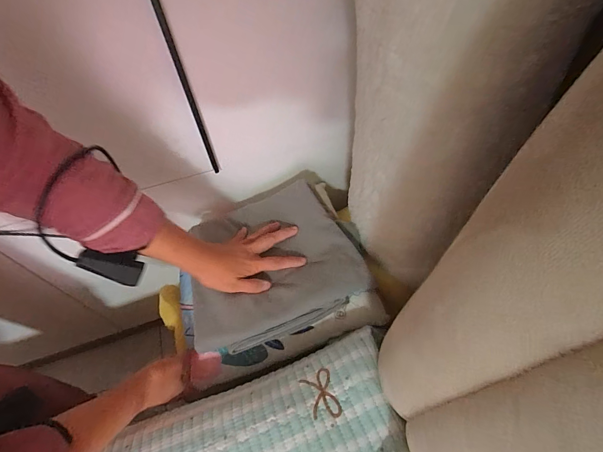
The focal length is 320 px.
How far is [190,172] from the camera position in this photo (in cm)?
54.4

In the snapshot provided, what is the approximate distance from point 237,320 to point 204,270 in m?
0.09

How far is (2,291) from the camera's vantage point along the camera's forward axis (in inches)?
24.57

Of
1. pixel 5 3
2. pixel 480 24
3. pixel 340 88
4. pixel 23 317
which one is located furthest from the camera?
pixel 23 317

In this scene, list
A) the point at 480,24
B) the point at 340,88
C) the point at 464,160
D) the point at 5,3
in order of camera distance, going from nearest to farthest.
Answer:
1. the point at 480,24
2. the point at 464,160
3. the point at 5,3
4. the point at 340,88

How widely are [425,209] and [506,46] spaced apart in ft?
0.60

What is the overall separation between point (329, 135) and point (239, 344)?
0.40 meters

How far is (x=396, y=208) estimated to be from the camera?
0.40 meters

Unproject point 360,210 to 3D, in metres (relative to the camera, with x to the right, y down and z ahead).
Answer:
(0.090, -0.023, 0.488)

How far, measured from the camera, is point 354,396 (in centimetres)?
36.6

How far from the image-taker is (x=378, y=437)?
0.34m

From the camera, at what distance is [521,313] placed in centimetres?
13.4

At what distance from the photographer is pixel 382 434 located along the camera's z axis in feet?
1.12

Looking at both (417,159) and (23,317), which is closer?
(417,159)

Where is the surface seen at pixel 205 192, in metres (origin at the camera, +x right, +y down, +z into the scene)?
(-0.174, -0.061, 0.578)

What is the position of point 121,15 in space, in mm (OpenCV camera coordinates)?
(-208, -244, 368)

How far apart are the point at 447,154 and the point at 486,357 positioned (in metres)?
0.20

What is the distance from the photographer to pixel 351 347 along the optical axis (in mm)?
411

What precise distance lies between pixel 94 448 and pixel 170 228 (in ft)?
0.80

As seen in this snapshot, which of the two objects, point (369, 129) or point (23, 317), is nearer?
point (369, 129)

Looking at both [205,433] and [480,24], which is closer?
[480,24]

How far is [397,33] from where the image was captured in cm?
24.8

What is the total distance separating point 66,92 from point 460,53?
480 mm
